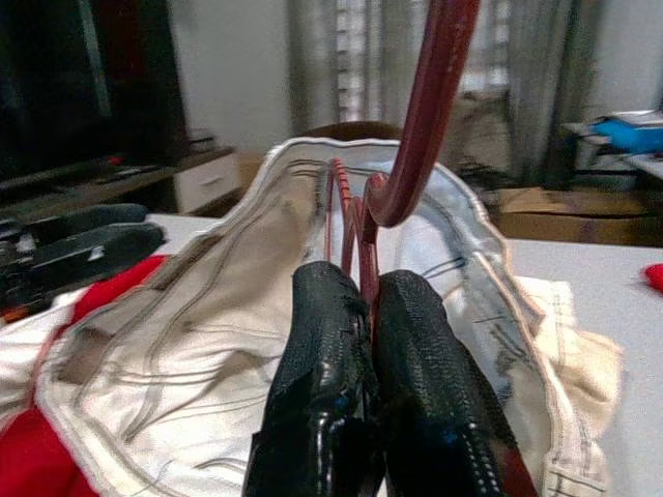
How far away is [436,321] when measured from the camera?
73mm

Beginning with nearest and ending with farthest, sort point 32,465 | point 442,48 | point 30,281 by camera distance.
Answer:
point 442,48, point 30,281, point 32,465

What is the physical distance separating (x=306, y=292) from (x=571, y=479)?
187mm

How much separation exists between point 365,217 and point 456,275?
250mm

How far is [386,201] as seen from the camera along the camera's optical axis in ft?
0.233

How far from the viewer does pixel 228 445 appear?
0.965 feet

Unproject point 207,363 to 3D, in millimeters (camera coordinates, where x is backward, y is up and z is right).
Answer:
(-342, -95, -99)

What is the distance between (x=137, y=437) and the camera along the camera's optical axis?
28.9cm

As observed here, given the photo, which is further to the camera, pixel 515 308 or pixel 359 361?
pixel 515 308

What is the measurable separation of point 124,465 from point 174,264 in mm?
137

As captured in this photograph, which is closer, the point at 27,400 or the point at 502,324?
the point at 502,324

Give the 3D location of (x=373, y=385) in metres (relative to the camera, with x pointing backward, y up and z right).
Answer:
(-0.065, -0.022, 0.007)

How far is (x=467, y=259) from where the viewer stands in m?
0.289

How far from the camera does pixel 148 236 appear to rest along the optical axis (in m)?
0.260

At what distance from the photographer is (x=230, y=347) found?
354mm

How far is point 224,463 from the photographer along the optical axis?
28.2 centimetres

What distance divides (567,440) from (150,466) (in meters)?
0.247

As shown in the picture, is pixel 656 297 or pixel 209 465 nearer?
pixel 209 465

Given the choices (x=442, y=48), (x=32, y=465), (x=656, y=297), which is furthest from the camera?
(x=656, y=297)

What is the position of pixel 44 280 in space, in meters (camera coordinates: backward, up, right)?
(-0.230, -0.018, -0.156)

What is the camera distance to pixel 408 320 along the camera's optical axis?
0.073 m

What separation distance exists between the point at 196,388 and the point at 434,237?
8.66 inches

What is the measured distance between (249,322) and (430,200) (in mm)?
181
